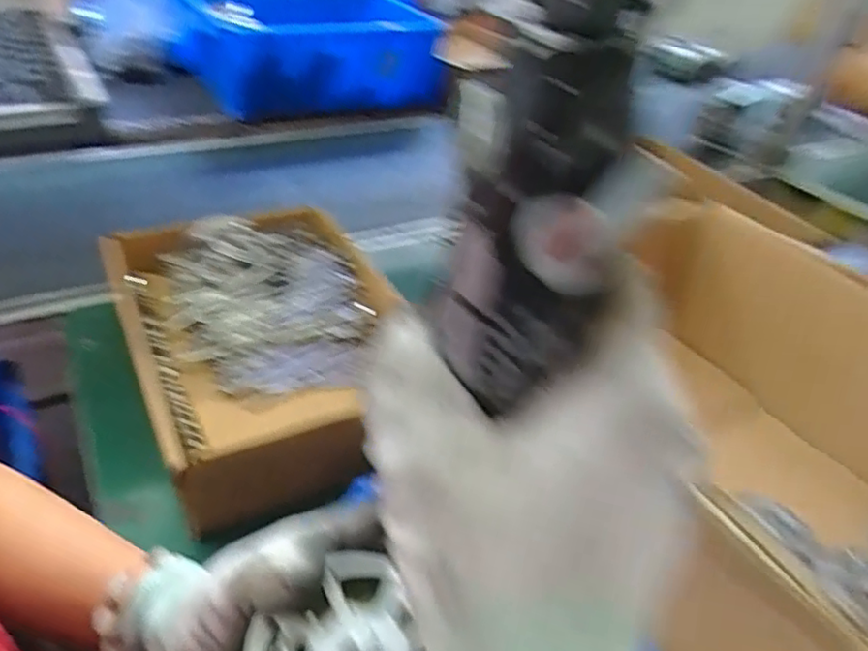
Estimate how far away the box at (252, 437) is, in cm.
66.3
